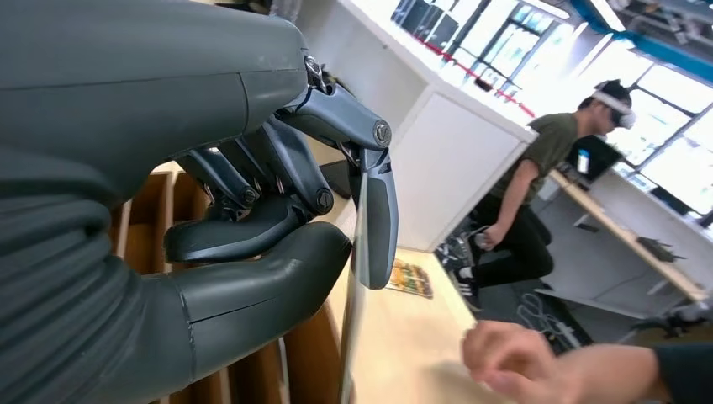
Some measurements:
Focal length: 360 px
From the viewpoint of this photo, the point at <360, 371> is 346 millimetres away.
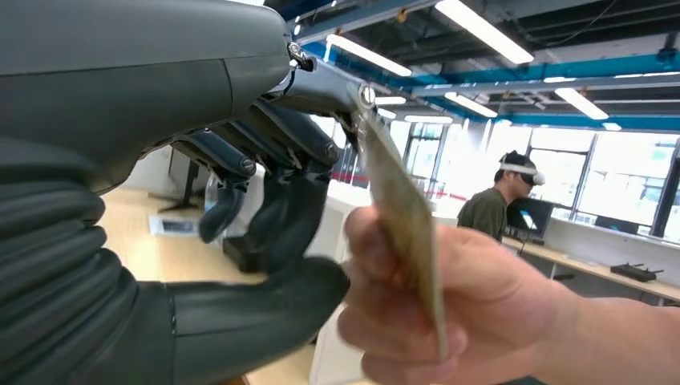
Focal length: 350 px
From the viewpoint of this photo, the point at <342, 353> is 437 millimetres away.
